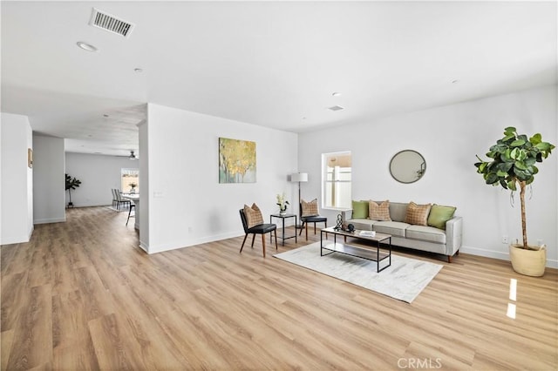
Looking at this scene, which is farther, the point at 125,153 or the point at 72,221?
the point at 125,153

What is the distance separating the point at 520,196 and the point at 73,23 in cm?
592

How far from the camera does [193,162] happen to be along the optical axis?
5109 mm

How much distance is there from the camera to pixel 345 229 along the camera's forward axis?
416 cm

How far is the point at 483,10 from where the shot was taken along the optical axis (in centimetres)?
204

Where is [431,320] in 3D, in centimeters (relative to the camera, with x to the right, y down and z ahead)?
(148, 131, 232)

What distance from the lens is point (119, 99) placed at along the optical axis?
13.7 feet

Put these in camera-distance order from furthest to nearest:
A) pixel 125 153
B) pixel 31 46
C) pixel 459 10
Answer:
pixel 125 153 → pixel 31 46 → pixel 459 10

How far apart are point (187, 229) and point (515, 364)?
4907 mm

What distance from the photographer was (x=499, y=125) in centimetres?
412

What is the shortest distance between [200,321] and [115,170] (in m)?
13.3

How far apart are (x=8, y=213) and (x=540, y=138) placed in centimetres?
976

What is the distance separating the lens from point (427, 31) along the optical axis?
2318 millimetres

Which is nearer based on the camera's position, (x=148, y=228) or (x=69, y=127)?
(x=148, y=228)

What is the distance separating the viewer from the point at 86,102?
4.28 metres

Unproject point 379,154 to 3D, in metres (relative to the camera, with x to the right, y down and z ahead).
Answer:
(2.38, -0.73, 5.64)

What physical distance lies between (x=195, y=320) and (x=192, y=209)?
3.02m

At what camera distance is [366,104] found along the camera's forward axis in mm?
4574

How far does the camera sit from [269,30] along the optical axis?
229 centimetres

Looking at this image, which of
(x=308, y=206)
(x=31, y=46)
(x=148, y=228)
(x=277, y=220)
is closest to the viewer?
(x=31, y=46)

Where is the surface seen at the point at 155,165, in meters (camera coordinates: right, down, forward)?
(-2.35, -0.39, 4.55)

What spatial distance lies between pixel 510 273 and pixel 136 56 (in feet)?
19.0

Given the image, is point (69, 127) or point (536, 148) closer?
point (536, 148)
